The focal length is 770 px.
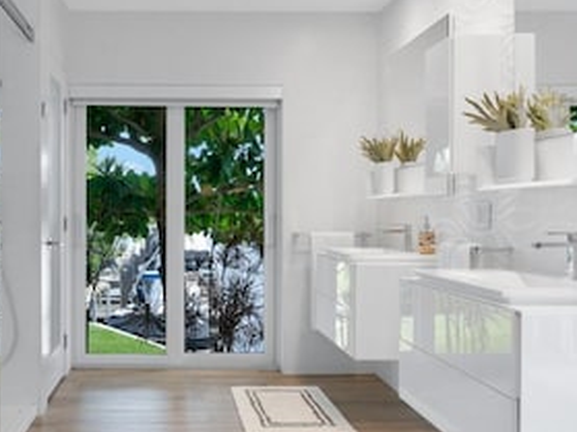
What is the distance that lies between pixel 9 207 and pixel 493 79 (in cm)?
219

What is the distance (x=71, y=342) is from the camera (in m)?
4.85

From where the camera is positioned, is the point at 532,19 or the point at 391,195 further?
the point at 391,195

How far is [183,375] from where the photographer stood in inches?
191

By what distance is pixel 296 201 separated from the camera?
4951 mm

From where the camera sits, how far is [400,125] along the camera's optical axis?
14.8ft

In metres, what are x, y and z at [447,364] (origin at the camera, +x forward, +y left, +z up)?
(2.44, -0.47, -0.45)

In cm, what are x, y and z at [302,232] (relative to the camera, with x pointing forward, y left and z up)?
(495, -8, -11)

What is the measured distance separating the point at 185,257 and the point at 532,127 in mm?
2712

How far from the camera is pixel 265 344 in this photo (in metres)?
5.13

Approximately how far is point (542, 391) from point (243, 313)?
324cm

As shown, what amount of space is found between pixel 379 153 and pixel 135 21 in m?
1.73

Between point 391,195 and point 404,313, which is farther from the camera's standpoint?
point 391,195

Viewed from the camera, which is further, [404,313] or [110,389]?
[110,389]

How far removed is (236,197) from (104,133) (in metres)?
0.97

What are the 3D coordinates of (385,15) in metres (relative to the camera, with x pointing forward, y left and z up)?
(4.87, -0.58, 1.23)

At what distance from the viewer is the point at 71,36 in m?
4.71

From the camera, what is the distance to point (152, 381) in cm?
463

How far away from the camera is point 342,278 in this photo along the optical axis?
403 cm

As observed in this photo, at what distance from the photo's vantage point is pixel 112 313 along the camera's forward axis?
4974mm

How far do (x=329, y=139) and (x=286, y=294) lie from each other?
1.03m
